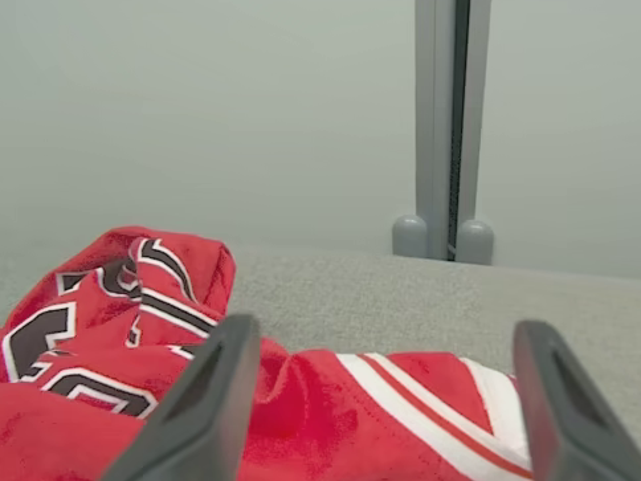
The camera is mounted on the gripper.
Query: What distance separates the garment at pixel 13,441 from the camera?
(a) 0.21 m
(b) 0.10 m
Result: a
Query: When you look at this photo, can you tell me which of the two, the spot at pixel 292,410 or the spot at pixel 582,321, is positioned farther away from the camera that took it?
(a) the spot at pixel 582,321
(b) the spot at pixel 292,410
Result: a
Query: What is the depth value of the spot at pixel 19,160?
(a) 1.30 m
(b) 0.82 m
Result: b
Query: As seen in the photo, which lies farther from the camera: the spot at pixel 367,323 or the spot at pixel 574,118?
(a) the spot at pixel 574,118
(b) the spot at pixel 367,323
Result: a
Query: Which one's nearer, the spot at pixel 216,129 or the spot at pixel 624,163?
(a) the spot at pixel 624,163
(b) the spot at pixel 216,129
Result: a
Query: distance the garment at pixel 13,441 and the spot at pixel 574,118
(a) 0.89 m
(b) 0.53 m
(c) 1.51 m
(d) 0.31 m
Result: b
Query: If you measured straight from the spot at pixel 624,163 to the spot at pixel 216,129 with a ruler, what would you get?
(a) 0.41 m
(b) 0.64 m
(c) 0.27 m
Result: a
